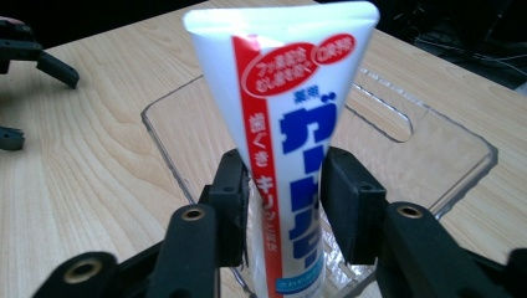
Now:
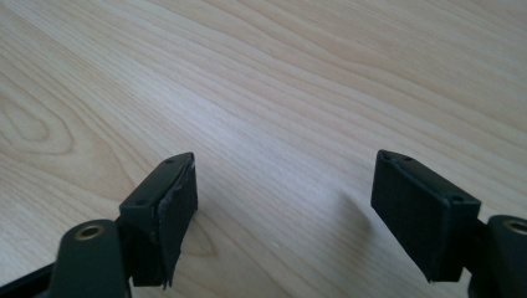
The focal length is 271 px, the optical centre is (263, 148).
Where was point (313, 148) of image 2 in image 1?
out of view
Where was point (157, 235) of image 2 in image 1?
on the gripper
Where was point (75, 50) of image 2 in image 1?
out of view
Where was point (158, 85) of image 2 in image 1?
out of view
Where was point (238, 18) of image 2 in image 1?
out of view
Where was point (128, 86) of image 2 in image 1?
out of view
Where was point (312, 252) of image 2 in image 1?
out of view
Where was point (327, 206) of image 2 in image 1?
out of view
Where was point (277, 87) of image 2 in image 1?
out of view
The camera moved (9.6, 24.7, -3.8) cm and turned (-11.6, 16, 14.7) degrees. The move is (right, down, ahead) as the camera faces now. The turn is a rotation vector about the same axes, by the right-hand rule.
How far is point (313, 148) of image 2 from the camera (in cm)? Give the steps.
Same point in image 1: out of view, so can't triangulate
Depth ≈ 12.9 cm
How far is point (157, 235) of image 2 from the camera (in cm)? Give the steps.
Same point in image 1: it moves with the camera, so can't triangulate
Depth ≈ 6.4 cm
